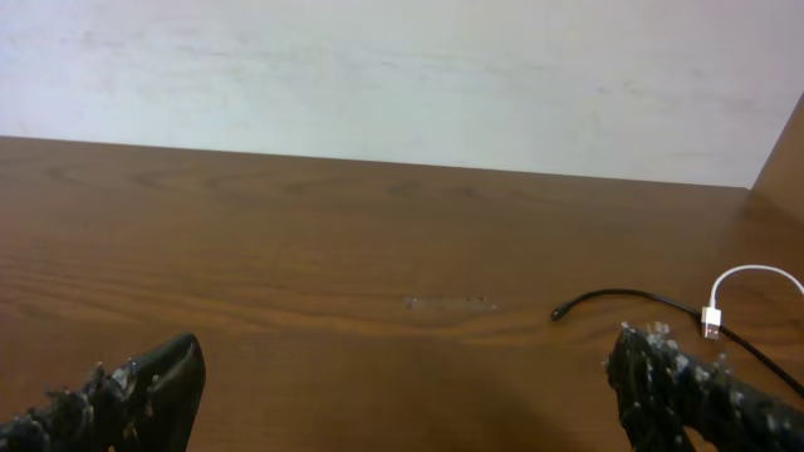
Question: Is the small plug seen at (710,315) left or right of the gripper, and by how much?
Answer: 27 centimetres to the right

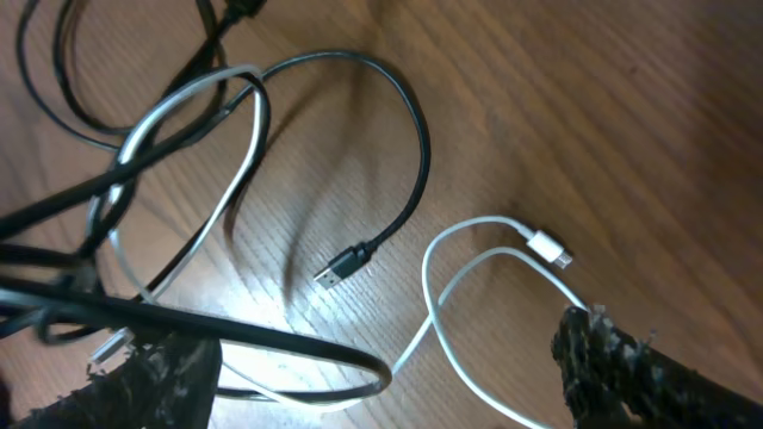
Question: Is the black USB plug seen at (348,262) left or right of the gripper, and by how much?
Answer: 2 centimetres to the left

